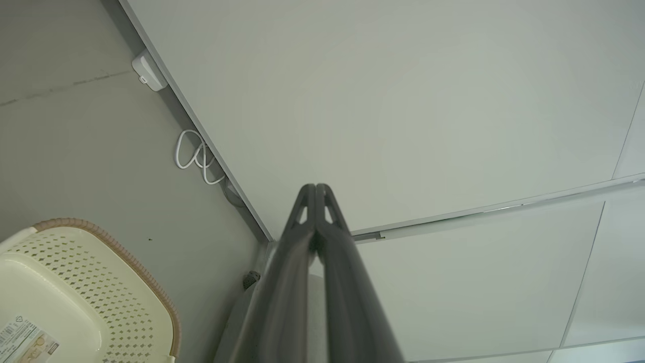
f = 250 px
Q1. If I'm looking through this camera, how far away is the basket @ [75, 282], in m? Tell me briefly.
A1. 0.376 m, roughly.

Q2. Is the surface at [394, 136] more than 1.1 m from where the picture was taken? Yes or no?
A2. no

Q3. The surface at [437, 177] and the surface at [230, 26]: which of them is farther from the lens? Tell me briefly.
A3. The surface at [437, 177] sits farther back.

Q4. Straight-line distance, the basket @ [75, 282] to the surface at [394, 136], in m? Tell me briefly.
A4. ~0.743 m

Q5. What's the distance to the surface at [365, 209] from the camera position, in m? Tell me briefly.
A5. It's 0.860 m away.

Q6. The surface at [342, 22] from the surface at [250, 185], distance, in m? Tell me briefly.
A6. It comes to 0.557 m.

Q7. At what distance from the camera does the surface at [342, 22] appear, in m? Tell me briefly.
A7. 0.563 m from the camera.

